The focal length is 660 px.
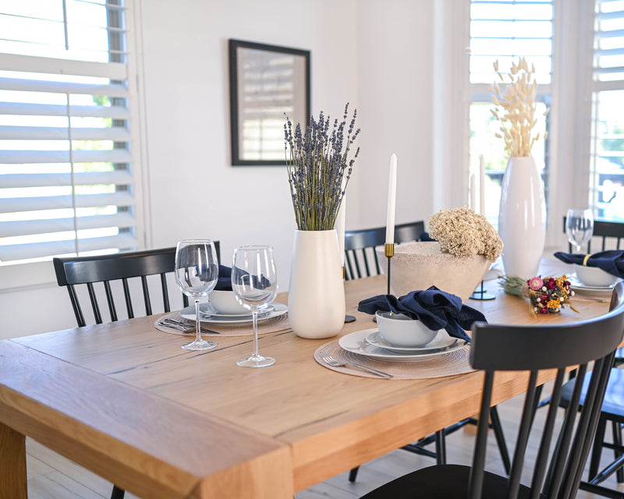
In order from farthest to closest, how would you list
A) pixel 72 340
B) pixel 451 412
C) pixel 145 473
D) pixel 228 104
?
pixel 228 104 > pixel 72 340 > pixel 451 412 > pixel 145 473

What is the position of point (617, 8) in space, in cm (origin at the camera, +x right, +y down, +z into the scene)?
(178, -141, 384)

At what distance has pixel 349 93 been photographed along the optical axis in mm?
4105

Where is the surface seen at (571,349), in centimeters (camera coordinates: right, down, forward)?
(37, 14, 94)

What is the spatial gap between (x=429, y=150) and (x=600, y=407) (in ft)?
9.47

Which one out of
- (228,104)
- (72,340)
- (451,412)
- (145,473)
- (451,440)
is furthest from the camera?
(228,104)

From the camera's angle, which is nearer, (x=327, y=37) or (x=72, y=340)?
(x=72, y=340)

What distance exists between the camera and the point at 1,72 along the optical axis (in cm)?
262

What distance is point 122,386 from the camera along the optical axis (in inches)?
44.7

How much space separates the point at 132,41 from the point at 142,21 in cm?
11

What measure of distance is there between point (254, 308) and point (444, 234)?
2.05 feet

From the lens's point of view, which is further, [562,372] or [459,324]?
[459,324]

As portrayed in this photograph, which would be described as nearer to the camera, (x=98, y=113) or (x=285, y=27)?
(x=98, y=113)

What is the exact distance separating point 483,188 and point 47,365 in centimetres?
133

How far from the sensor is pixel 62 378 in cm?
119

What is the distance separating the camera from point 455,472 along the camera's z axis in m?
1.39

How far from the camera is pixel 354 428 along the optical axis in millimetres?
962

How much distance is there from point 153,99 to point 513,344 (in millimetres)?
2561

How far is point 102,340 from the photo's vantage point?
149 centimetres

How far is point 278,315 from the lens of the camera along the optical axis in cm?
166

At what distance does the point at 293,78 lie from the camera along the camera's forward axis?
3723mm

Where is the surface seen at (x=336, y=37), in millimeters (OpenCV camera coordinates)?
(149, -1288, 3986)

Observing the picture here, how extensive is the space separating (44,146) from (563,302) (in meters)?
2.14
